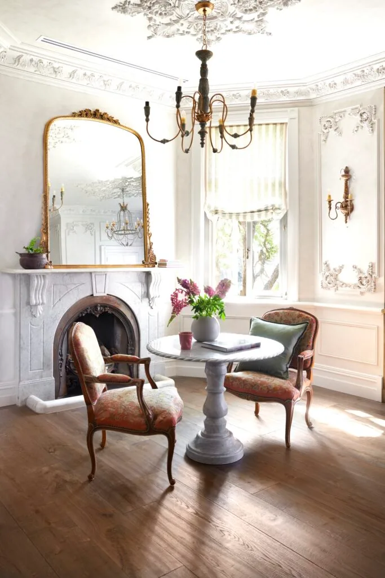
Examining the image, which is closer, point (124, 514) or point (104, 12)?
point (124, 514)

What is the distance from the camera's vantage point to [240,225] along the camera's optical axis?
17.5ft

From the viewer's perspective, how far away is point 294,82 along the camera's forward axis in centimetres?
489

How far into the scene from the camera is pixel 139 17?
3523 millimetres

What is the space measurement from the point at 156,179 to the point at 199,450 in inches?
121

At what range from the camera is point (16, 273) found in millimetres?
4117

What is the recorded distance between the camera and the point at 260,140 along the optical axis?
518 centimetres

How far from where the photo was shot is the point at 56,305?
14.6 ft

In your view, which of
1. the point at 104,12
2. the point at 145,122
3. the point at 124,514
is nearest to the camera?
the point at 124,514

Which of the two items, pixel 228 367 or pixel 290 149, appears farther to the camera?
pixel 290 149

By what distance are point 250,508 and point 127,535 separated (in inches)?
26.5

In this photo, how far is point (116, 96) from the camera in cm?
485

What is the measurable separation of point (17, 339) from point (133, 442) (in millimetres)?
1582

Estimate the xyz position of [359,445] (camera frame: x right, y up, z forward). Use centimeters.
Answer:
(120, -112, 341)

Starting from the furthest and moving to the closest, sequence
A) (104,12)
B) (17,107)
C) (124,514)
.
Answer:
(17,107) → (104,12) → (124,514)

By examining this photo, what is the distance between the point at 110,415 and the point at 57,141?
2.78 m

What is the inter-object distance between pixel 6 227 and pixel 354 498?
343 centimetres

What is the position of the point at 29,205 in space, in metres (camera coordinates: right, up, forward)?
(-1.48, 0.76, 4.30)

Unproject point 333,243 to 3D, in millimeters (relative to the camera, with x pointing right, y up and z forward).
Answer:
(1454, 468, 4910)

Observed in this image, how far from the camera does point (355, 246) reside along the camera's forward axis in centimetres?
471

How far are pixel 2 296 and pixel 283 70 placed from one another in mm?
3407

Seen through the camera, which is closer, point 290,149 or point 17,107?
point 17,107

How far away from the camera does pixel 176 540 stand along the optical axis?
2242mm
